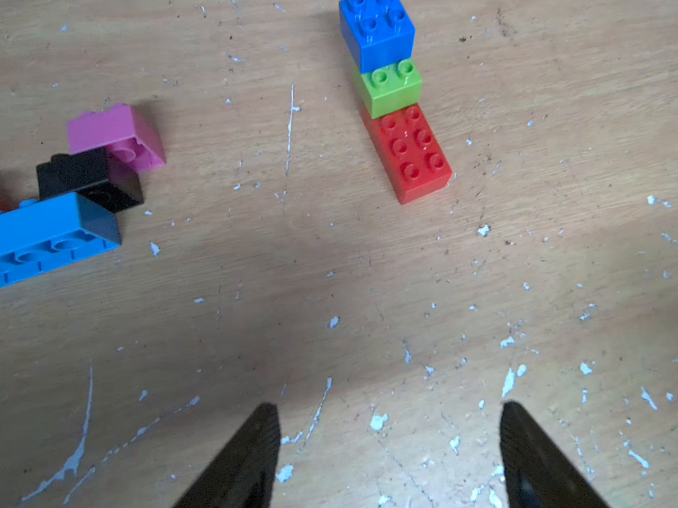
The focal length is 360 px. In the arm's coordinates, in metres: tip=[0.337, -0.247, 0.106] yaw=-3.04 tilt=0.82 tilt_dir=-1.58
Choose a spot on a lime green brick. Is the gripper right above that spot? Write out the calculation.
Lime green brick: pixel (388, 88)
Going straight down, the gripper lands at: (359, 387)
Gap right in the picture ~ 0.012 m
Gap up in the picture ~ 0.145 m
Picture right, in the arm's axes = (cos(yaw), sin(yaw)) = (cos(-3.04), sin(-3.04)) = (-0.995, -0.101)
Picture up, in the arm's axes = (-sin(yaw), cos(yaw)) = (0.101, -0.995)
Move = gap right * picture right + gap up * picture up = 0.012 * (-0.995, -0.101) + 0.145 * (0.101, -0.995) = (0.003, -0.145) m
Goal = tip + move = (0.337, -0.247) + (0.003, -0.145) = (0.340, -0.392) m
Distance to move = sqrt(0.003**2 + (-0.145)**2) = 0.145 m
Lined up (within 0.02 m)? 0.145 >= 0.02, so no
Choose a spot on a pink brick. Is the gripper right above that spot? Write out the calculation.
Pink brick: pixel (117, 129)
Going straight down, the gripper lands at: (359, 387)
Gap right in the picture ~ -0.128 m
Gap up in the picture ~ 0.118 m
Picture right, in the arm's axes = (cos(yaw), sin(yaw)) = (cos(-3.04), sin(-3.04)) = (-0.995, -0.101)
Picture up, in the arm's axes = (-sin(yaw), cos(yaw)) = (0.101, -0.995)
Move = gap right * picture right + gap up * picture up = -0.128 * (-0.995, -0.101) + 0.118 * (0.101, -0.995) = (0.139, -0.104) m
Goal = tip + move = (0.337, -0.247) + (0.139, -0.104) = (0.476, -0.351) m
Distance to move = sqrt(0.139**2 + (-0.104)**2) = 0.174 m
Lined up (within 0.02 m)? 0.174 >= 0.02, so no
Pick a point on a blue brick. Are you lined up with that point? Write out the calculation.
Blue brick: pixel (46, 235)
Going straight down, the gripper lands at: (359, 387)
Gap right in the picture ~ -0.147 m
Gap up in the picture ~ 0.065 m
Picture right, in the arm's axes = (cos(yaw), sin(yaw)) = (cos(-3.04), sin(-3.04)) = (-0.995, -0.101)
Picture up, in the arm's axes = (-sin(yaw), cos(yaw)) = (0.101, -0.995)
Move = gap right * picture right + gap up * picture up = -0.147 * (-0.995, -0.101) + 0.065 * (0.101, -0.995) = (0.153, -0.050) m
Goal = tip + move = (0.337, -0.247) + (0.153, -0.050) = (0.490, -0.297) m
Distance to move = sqrt(0.153**2 + (-0.050)**2) = 0.161 m
Lined up (within 0.02 m)? 0.161 >= 0.02, so no
